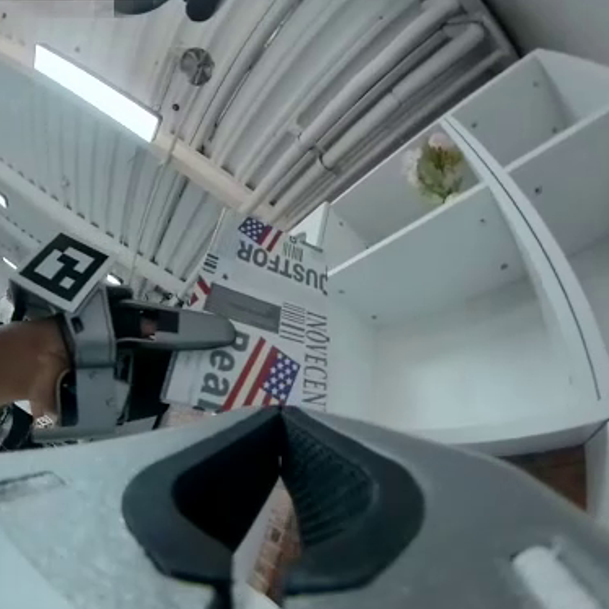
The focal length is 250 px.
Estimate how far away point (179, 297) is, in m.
2.862
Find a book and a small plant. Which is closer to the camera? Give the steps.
Book: at (259, 315), depth: about 24.9 cm
Small plant: at (440, 165), depth: about 47.9 cm
Depths: 24.9 < 47.9
Closer: book
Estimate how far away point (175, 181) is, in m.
2.096
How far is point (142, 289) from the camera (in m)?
3.946
